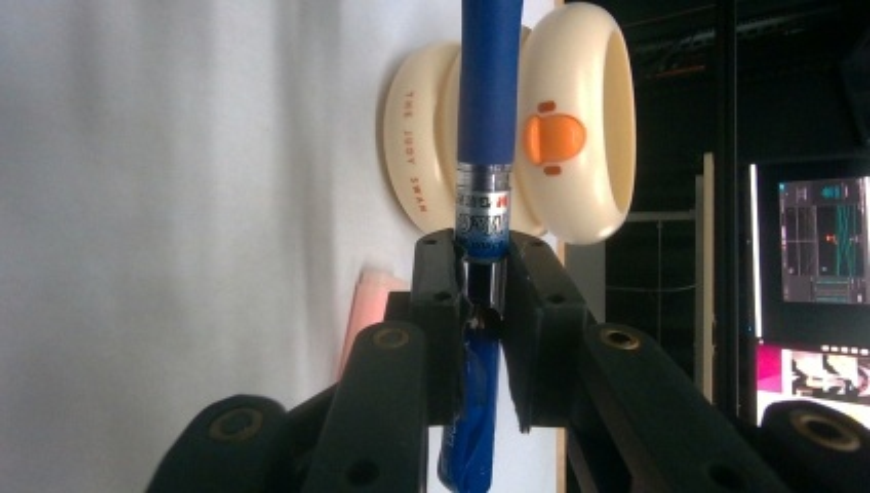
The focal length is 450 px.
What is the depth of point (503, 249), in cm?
9.5
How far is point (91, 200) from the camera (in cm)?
11.3
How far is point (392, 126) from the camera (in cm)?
19.6
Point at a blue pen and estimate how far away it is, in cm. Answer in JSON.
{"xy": [493, 95], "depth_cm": 8.4}
